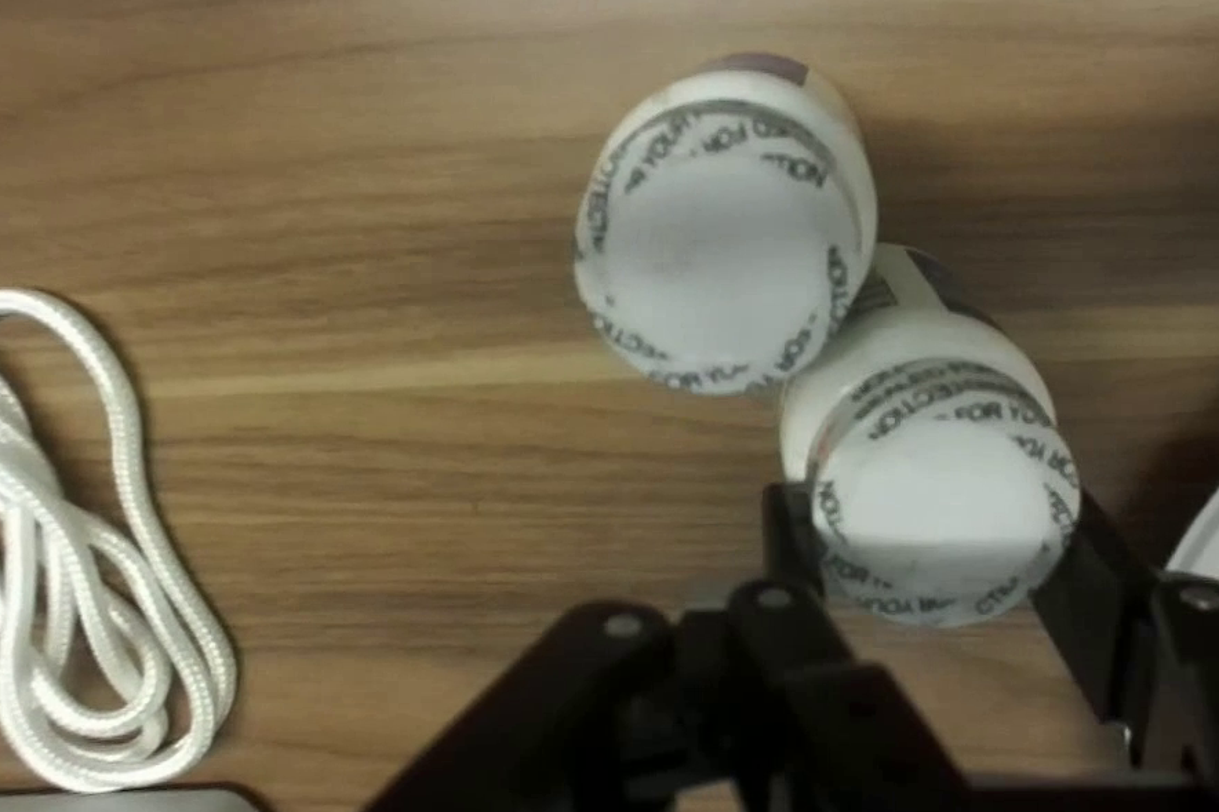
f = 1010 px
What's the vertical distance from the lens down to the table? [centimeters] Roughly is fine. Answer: 22
